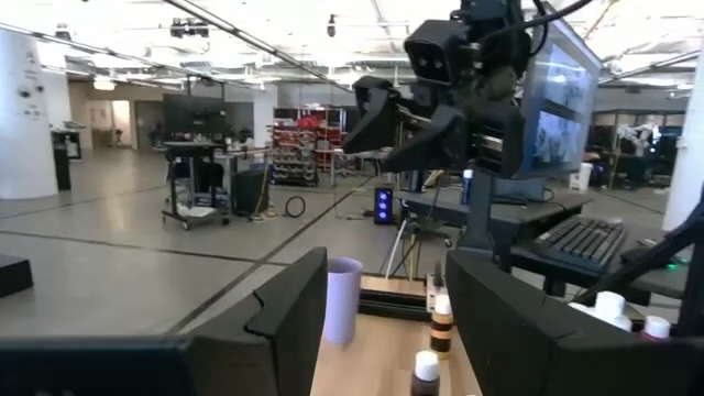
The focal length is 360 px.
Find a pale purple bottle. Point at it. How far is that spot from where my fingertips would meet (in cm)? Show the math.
Where the fingertips would meet: at (388, 263), depth ≈ 11.0 cm
Pale purple bottle: at (342, 299), depth ≈ 58.5 cm
Forward = object depth - fingertip depth = 58.5 - 11.0 = 47.5 cm
Right of the fingertips ≈ -3.1 cm
Down from the fingertips ≈ 14.3 cm
Straight-line distance = sqrt(forward^2 + right^2 + down^2) = sqrt(47.5^2 + (-3.1)^2 + 14.3^2) = 49.7 cm
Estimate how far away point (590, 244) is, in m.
0.876
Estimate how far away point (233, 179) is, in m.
4.327
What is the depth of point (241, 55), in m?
5.363
